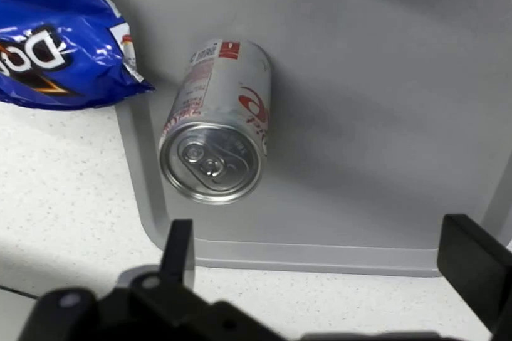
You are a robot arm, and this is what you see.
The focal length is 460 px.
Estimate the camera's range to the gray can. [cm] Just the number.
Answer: 23.0
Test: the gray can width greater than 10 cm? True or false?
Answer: False.
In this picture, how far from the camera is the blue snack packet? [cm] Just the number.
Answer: 26.0
